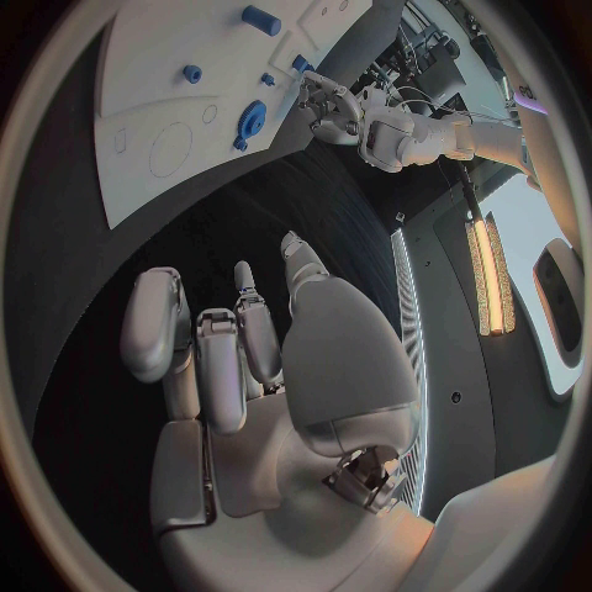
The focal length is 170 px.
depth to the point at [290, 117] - 352 mm
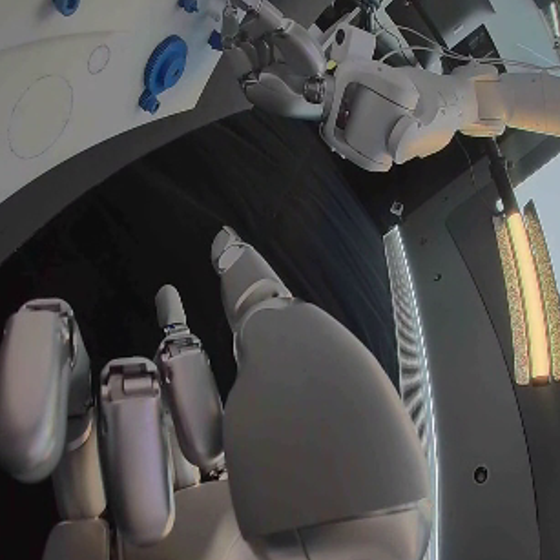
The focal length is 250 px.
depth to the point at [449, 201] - 2323 mm
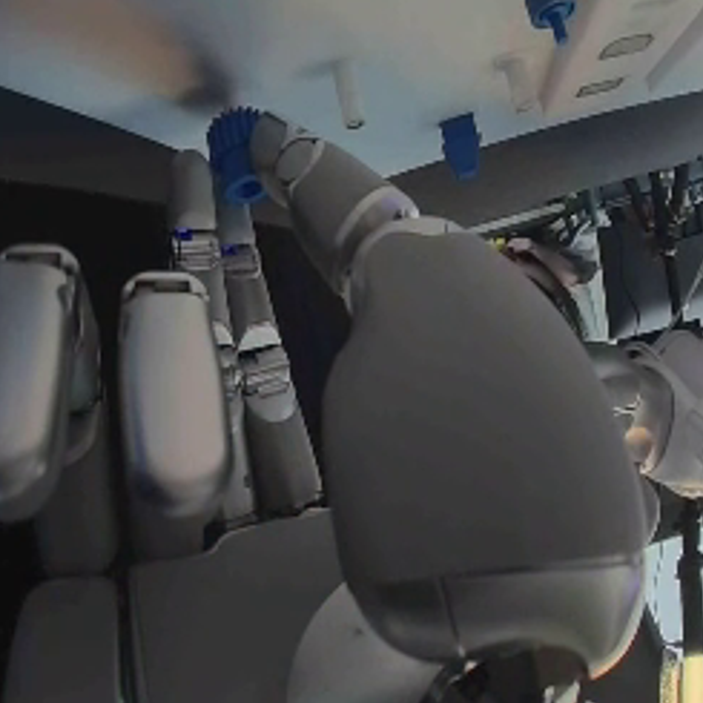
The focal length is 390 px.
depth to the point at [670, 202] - 634 mm
